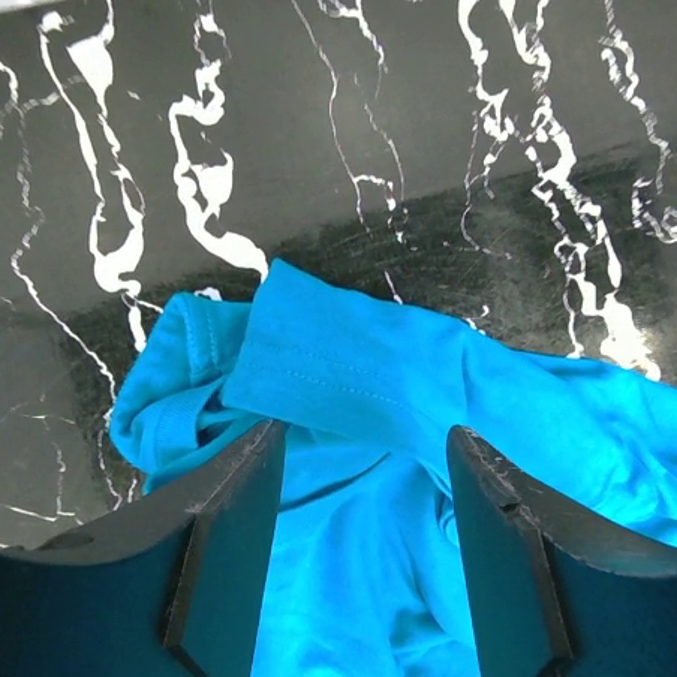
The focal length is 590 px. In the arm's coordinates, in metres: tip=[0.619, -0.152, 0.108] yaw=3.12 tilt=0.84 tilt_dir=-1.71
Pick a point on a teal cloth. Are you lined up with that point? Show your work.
Teal cloth: at (364, 635)
Spot straight below the gripper: (346, 417)
Offset right in the image ≈ 0.012 m
Offset up in the image ≈ -0.096 m
Image right, in the arm's axes = (cos(yaw), sin(yaw)) = (cos(3.12), sin(3.12)) = (-1.000, 0.022)
Image up, in the arm's axes = (-sin(yaw), cos(yaw)) = (-0.022, -1.000)
Move = offset right · image right + offset up · image up = 0.012 · (-1.000, 0.022) + (-0.096) · (-0.022, -1.000) = (-0.010, 0.096) m
New position = tip + move = (0.619, -0.152) + (-0.010, 0.096) = (0.609, -0.056) m
Length of the move = √((-0.010)² + 0.096²) = 0.097 m
Lined up (within 0.02 m)? 0.097 ≥ 0.02, so no
